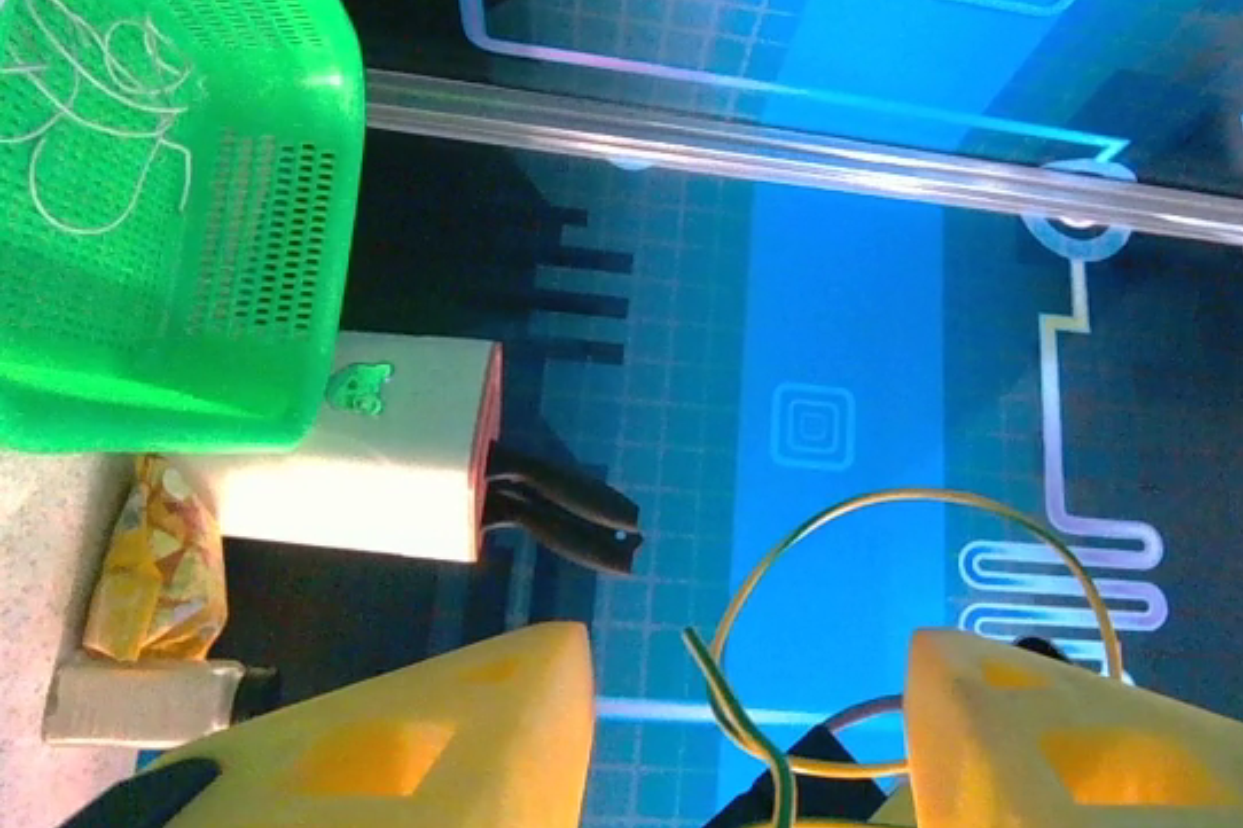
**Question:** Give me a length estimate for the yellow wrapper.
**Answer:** I'd put the yellow wrapper at 9.4 cm.

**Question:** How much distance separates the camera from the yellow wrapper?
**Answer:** Looks like 48.8 cm.

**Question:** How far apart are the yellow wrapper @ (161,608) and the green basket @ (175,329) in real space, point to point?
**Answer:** My estimate is 16.8 cm.

